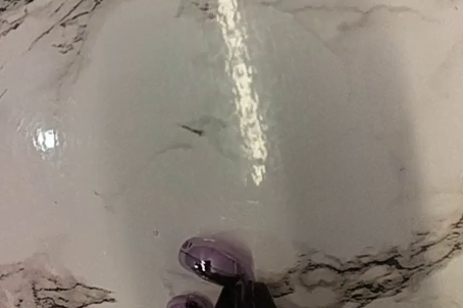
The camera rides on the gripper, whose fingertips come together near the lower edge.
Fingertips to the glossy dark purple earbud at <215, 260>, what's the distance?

1.4 cm

